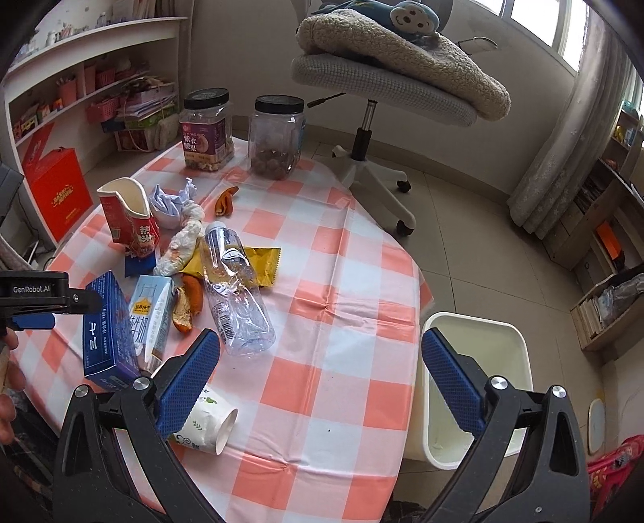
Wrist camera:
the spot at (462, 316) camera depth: 0.33 metres
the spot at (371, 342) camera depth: 0.29 metres
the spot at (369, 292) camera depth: 0.33 metres
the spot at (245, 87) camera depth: 1.04 metres
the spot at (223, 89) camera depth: 0.38 metres
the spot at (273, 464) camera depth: 0.18 metres
